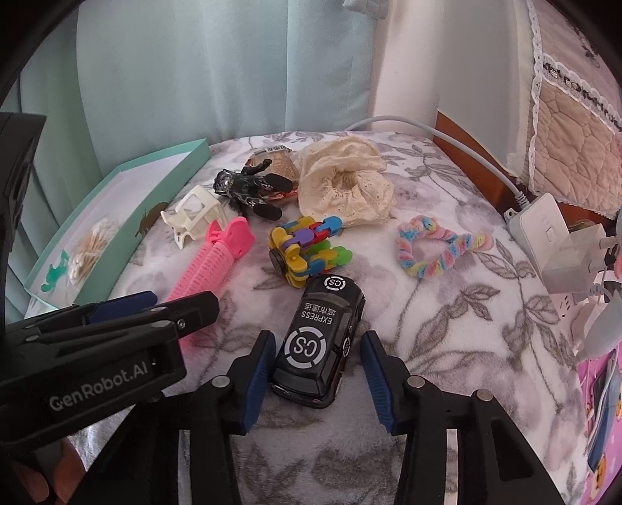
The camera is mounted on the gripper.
Compared to the spot at pixel (440, 328), how much farther from the lens is the spot at pixel (184, 161)?
A) 12 cm
B) 21 cm
A) 12 cm

Compared to the spot at pixel (445, 358), how much farther from the lens is the spot at pixel (421, 155)?
A) 25 cm
B) 15 cm
C) 9 cm
B) 15 cm

Compared to the spot at pixel (391, 203), how much farther from the lens is the spot at pixel (214, 90)?
A) 8 cm
B) 4 cm
A) 8 cm

Measure how far the spot at pixel (495, 347) and the spot at pixel (445, 358) are from each other.
A) 14 cm
B) 27 cm
C) 4 cm
D) 7 cm
C) 4 cm

the depth at the spot at pixel (495, 347)?
A) 19 cm
B) 6 cm
C) 4 cm
D) 11 cm
D) 11 cm

Let me check the distance from the spot at pixel (184, 161) to the spot at pixel (391, 203).
A) 25 cm
B) 81 cm
C) 45 cm
D) 148 cm
A) 25 cm

how far apart the spot at pixel (421, 155) and the spot at pixel (440, 328)
A) 49 cm
B) 25 cm
B) 25 cm

